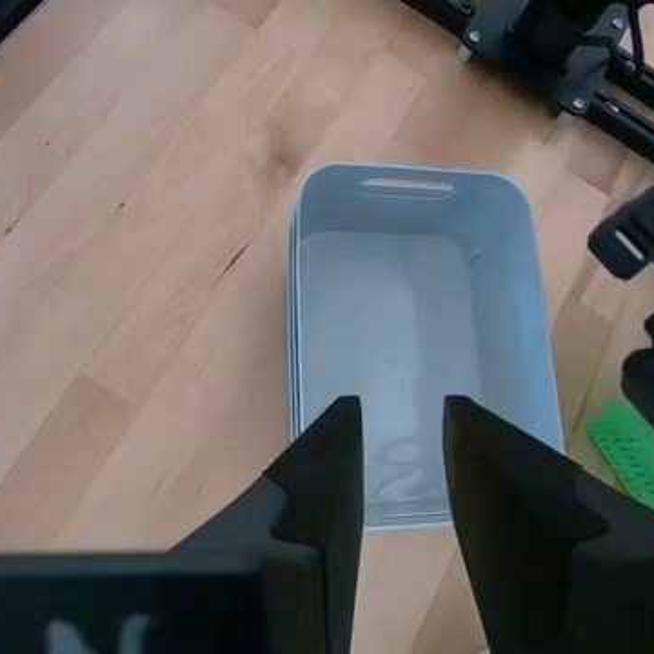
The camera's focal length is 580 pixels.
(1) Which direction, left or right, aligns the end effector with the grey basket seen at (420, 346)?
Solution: right
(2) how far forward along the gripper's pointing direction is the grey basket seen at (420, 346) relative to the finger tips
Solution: 296 mm
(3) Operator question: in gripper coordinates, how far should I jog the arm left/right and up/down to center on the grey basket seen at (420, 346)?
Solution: 35 mm to the right, then 107 mm down
